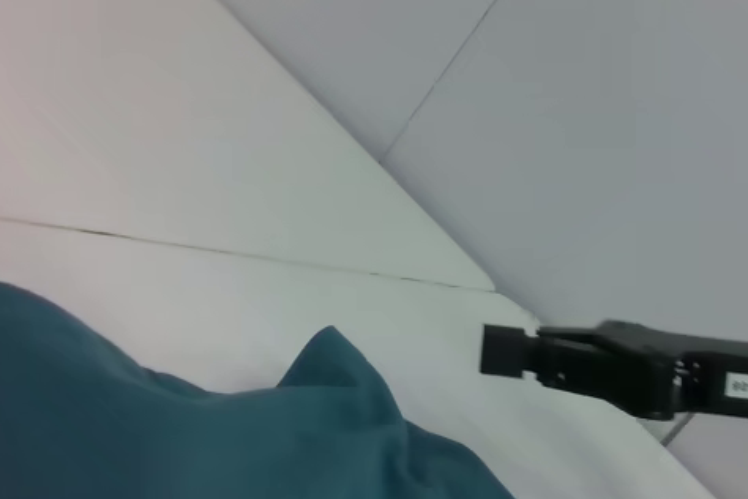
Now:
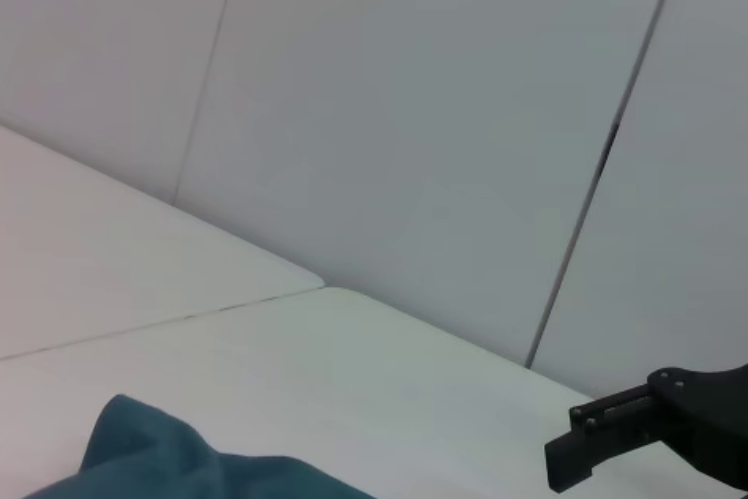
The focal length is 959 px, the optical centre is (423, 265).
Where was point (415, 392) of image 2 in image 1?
[559, 427]
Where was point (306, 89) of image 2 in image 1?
[549, 100]
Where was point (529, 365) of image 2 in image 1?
[666, 442]
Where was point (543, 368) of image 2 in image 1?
[677, 449]
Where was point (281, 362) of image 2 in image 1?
[446, 348]
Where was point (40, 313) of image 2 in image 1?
[255, 220]
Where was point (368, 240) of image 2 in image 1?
[552, 264]
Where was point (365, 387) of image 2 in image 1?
[515, 403]
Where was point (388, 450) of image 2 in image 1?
[526, 474]
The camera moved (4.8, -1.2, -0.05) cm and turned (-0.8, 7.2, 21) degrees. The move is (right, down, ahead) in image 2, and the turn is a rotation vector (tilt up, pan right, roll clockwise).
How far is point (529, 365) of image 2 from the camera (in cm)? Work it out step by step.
In image 1: (666, 442)
Lens distortion: small
Corrected for the turn = (666, 442) rotated by (0.8, -7.2, -21) degrees = (586, 349)
Disparity in x = 586 - 529 = 57 px
Pixels from centre = 586 - 423 = 163 px
Depth = (focal length × move right - pixels from centre × move ahead) / disparity = (959 × 4.8 - 163 × (-0.05)) / 57 = (4603.2 - (-8.15)) / 57 = 4611.35 / 57 = 80.9 cm
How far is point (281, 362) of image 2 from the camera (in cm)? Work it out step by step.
In image 1: (446, 348)
Lens distortion: small
Corrected for the turn = (446, 348) rotated by (0.8, -7.2, -21) degrees = (354, 343)
Disparity in x = 354 - 281 = 73 px
Pixels from centre = 354 - 423 = -69 px
Depth = (focal length × move right - pixels from centre × move ahead) / disparity = (959 × 4.8 - (-69) × (-0.05)) / 73 = (4603.2 - 3.45) / 73 = 4599.75 / 73 = 63.0 cm
